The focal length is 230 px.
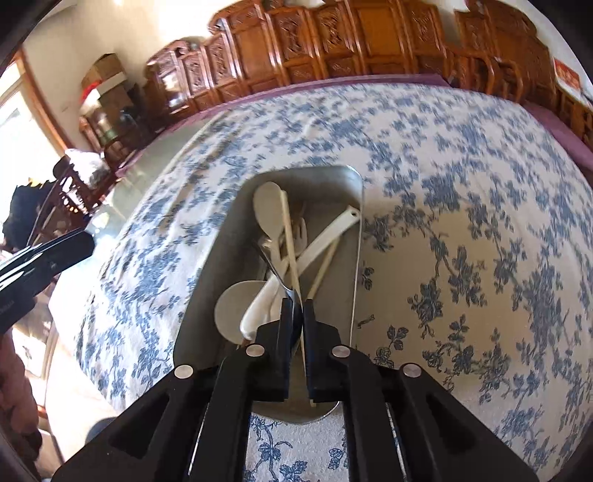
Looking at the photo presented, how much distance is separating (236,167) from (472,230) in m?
0.359

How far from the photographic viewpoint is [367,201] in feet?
0.788

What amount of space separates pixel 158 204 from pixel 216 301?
0.310 m

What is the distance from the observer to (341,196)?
228 millimetres

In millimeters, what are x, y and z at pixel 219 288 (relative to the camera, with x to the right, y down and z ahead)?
(-67, 33, 192)

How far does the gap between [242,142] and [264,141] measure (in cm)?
6.1

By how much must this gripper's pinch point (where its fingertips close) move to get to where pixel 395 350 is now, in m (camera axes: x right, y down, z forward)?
(0.075, 0.039, 0.020)

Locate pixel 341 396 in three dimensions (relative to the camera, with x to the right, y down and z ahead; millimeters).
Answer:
(16, 49, 64)

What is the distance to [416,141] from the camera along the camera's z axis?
284mm

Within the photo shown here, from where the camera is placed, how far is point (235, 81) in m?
1.094

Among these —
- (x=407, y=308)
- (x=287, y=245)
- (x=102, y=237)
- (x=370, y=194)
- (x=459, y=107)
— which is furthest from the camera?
(x=102, y=237)

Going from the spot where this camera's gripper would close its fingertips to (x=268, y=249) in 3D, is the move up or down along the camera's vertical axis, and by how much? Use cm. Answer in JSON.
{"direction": "up", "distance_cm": 3.7}

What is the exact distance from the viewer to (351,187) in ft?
0.691

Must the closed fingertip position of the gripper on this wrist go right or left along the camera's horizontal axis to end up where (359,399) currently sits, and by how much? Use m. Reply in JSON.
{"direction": "right", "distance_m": 0.017}

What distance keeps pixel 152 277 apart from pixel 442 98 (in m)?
0.686

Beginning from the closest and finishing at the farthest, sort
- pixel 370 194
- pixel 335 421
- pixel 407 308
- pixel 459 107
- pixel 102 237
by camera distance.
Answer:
pixel 335 421
pixel 407 308
pixel 370 194
pixel 459 107
pixel 102 237

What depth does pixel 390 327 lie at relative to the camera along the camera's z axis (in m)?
0.161

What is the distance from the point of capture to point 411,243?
19.6cm

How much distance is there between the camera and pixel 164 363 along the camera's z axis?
0.191 metres

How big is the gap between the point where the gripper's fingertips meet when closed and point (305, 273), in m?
0.082

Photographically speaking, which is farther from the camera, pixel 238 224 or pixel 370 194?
pixel 370 194

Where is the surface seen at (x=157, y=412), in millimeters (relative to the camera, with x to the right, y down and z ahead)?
(-43, 51, 48)

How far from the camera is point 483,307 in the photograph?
0.459 feet

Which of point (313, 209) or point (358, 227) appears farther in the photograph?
point (313, 209)

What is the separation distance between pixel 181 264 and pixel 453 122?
0.511 meters

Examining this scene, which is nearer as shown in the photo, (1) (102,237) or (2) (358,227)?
(2) (358,227)

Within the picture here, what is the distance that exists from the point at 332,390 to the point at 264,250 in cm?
16.5
